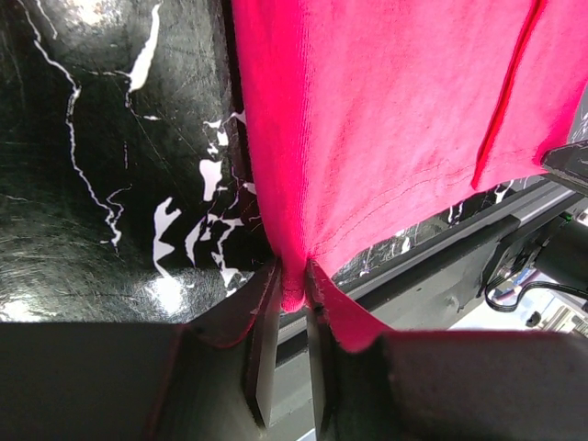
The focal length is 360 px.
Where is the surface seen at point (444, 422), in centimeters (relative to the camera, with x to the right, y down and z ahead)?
(1.2, 1.6, 2.9)

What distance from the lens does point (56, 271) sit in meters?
0.10

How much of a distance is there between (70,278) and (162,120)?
5.3cm

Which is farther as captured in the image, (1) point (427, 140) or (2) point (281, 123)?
(1) point (427, 140)

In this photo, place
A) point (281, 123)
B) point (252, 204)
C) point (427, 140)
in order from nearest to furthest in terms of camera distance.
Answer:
point (281, 123)
point (252, 204)
point (427, 140)

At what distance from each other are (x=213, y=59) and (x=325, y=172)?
0.05 meters

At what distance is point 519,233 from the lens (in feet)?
1.07

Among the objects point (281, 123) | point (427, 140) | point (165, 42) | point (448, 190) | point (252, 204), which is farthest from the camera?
point (448, 190)

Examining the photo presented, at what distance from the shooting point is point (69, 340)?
0.109 ft

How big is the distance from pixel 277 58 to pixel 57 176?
0.06 m

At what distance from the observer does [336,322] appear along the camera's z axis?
0.08 metres

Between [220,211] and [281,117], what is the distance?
0.04 meters

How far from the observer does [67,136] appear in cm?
8.2

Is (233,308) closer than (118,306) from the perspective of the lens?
Yes

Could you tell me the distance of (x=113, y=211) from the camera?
0.10 m

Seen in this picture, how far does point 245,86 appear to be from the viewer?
0.10 m

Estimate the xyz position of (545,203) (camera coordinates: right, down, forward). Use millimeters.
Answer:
(245, -20, 347)

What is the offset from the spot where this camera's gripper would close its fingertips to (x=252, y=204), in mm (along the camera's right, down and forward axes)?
(-13, -26, -22)

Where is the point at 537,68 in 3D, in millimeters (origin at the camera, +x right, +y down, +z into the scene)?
(123, -79, 180)

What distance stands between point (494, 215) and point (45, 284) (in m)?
0.30

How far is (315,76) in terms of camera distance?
0.10 m

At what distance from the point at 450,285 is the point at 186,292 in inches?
9.63

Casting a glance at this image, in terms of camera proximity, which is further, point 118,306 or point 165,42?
point 118,306

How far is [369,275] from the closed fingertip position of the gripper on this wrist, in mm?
81

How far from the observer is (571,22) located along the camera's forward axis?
0.579 feet

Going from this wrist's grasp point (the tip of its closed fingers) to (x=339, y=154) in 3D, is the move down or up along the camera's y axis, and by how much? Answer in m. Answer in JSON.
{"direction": "up", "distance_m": 0.044}

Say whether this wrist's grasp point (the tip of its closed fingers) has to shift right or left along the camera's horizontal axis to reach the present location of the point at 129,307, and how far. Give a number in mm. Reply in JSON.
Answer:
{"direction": "left", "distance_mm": 54}
